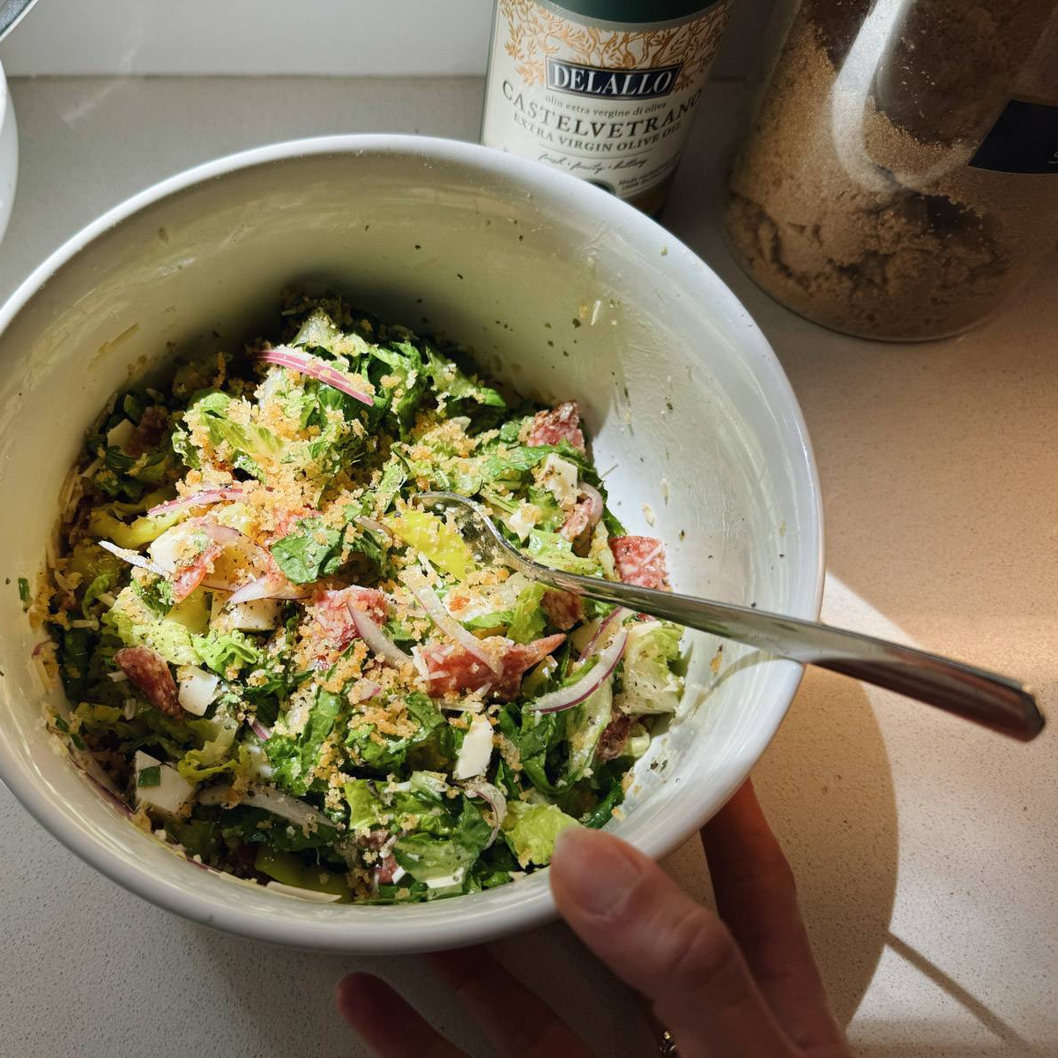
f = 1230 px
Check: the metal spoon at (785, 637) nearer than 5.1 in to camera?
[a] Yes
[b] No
b
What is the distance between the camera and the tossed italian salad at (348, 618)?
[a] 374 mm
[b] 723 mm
a
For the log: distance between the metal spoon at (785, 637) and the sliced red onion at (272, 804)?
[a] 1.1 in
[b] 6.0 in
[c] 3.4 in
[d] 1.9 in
b
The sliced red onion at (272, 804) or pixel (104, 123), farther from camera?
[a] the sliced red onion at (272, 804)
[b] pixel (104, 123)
b
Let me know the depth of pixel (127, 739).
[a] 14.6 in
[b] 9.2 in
a
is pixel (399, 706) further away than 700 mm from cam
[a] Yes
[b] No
b
